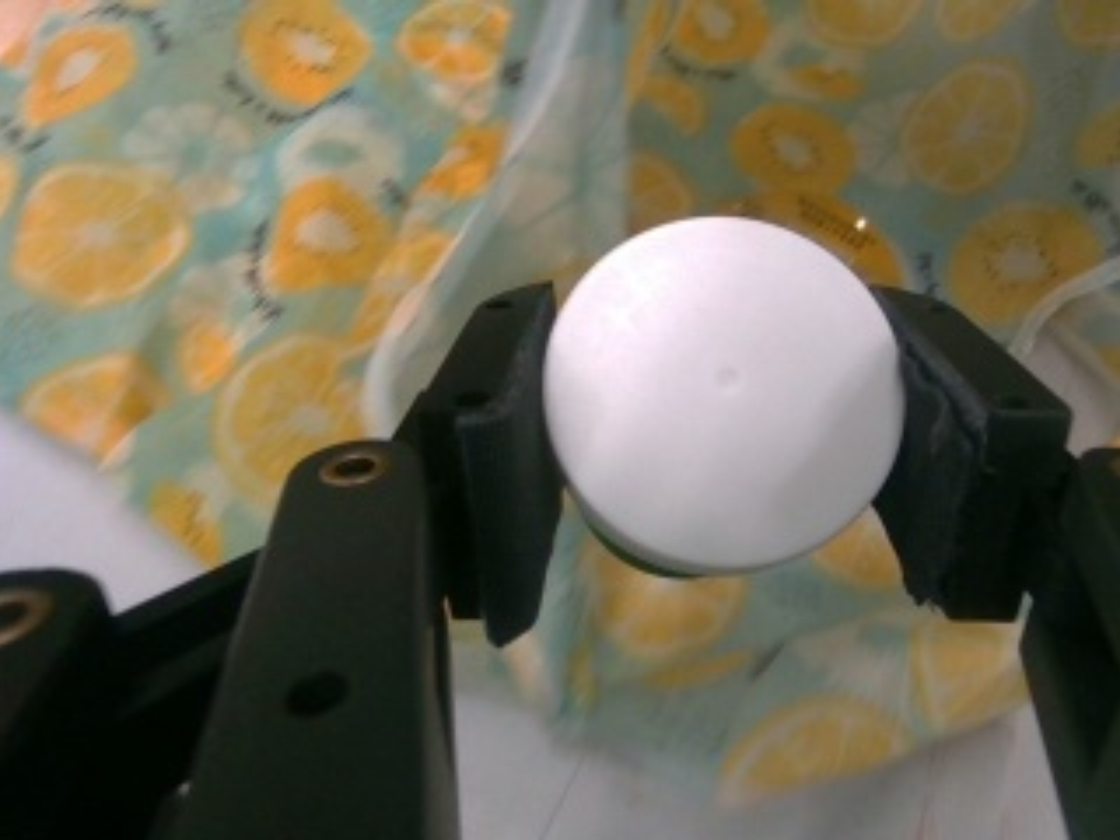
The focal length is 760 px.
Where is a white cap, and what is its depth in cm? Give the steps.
Pixel: (726, 390)
Edge pixels: (552, 428), (899, 359)
Size in the image = √((899 − 552)² + (428 − 359)²) = 354 px
Physical size ≈ 3.7 cm
Depth = focal length × physical size / size in the image = 760 × 3.7 / 354 = 7.9 cm
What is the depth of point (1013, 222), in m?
0.269
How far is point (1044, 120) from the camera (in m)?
0.260
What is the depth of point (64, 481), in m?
0.230
